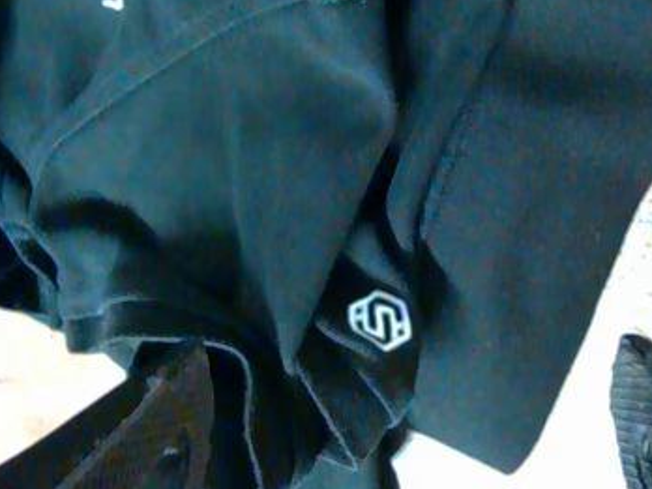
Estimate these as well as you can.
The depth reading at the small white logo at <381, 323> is 17.5 cm.
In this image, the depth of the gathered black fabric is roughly 18.5 cm.
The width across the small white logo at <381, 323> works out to 1.6 cm.
